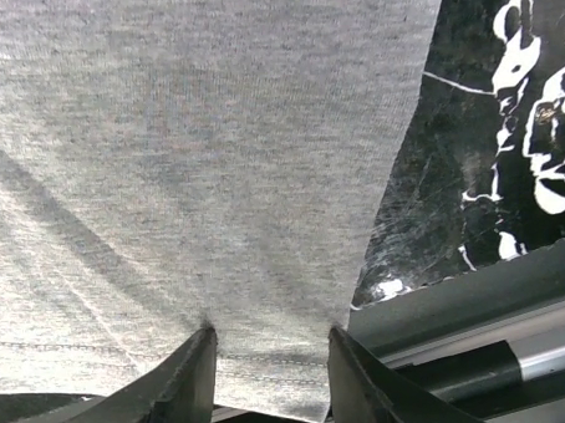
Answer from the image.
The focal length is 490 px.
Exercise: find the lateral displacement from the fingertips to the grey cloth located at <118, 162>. Left by 1.4 in.
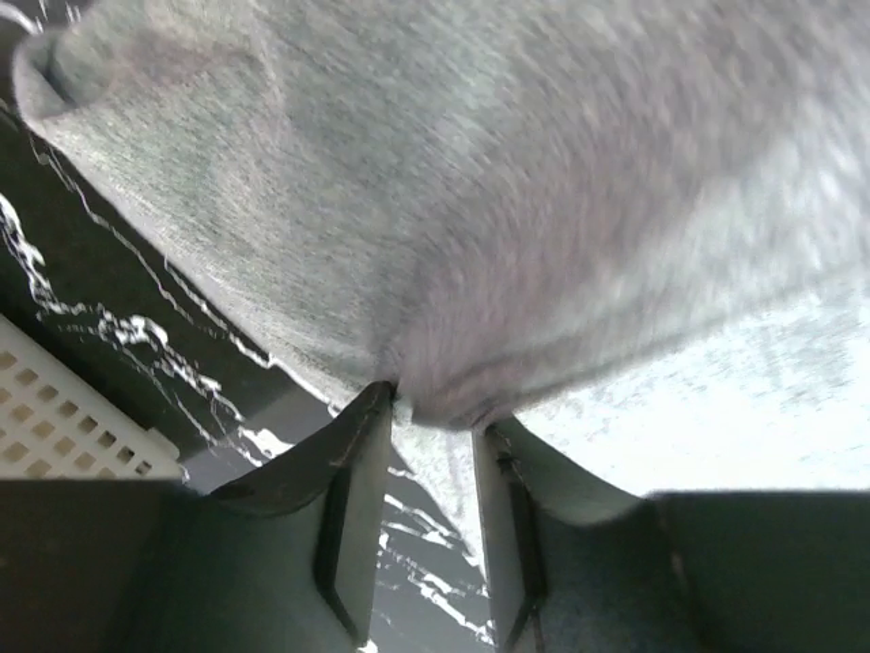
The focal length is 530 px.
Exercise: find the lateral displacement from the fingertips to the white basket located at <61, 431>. Left by 6.2 in.
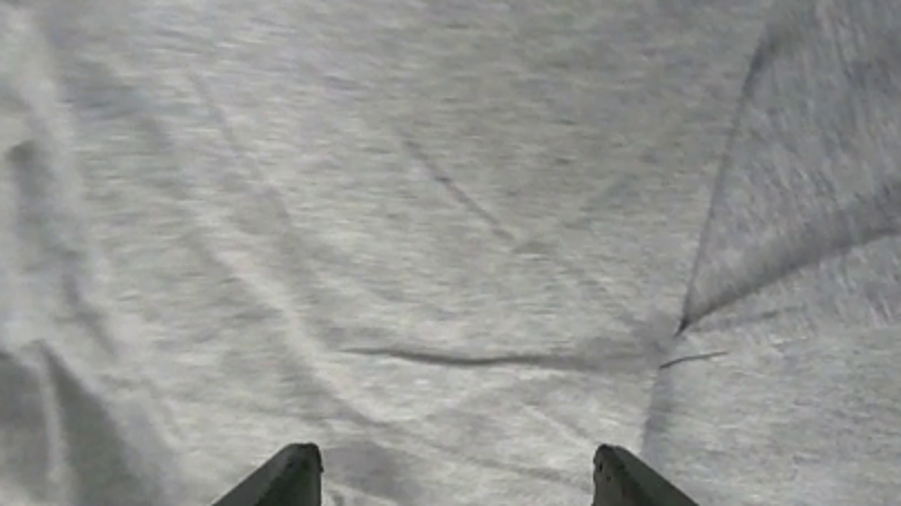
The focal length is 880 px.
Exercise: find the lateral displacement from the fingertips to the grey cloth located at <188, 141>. Left by 2.6 in.
